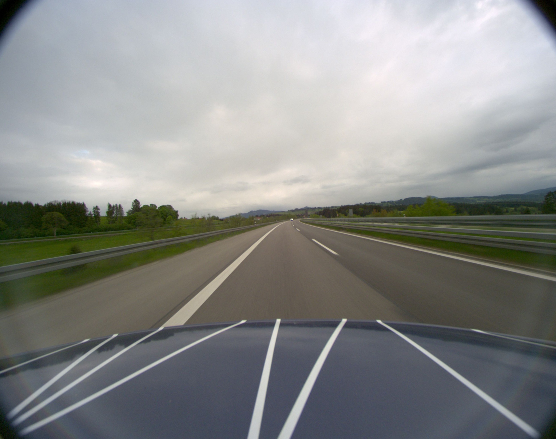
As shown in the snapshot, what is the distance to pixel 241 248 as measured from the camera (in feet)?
38.4

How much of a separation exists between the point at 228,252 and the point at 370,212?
7450 centimetres

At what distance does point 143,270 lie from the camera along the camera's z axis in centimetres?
703

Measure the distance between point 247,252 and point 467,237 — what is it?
361 inches

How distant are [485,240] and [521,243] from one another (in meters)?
0.90

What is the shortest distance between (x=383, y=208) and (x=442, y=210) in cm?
2603

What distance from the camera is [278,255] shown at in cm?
890

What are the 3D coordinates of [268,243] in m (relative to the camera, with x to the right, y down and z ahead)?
(-0.76, 1.49, 13.31)

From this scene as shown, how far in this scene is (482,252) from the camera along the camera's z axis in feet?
21.6

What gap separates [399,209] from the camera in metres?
56.0

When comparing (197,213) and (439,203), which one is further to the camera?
(439,203)

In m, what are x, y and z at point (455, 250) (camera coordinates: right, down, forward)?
(6.81, 1.12, 7.53)

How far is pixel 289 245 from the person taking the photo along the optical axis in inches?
459

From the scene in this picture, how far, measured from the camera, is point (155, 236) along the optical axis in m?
26.8

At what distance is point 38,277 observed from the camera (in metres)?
4.32

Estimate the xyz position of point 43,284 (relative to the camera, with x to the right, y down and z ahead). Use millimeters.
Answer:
(-5830, 1553, 4820)

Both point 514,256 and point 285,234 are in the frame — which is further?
point 285,234

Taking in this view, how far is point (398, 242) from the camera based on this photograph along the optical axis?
1096 cm

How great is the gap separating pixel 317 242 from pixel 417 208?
1815 inches

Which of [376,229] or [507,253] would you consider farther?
[376,229]

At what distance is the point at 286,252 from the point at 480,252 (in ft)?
23.6

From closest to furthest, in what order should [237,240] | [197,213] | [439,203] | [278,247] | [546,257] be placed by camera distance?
[546,257] < [278,247] < [237,240] < [197,213] < [439,203]

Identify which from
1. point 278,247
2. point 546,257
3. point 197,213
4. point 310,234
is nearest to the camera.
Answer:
point 546,257
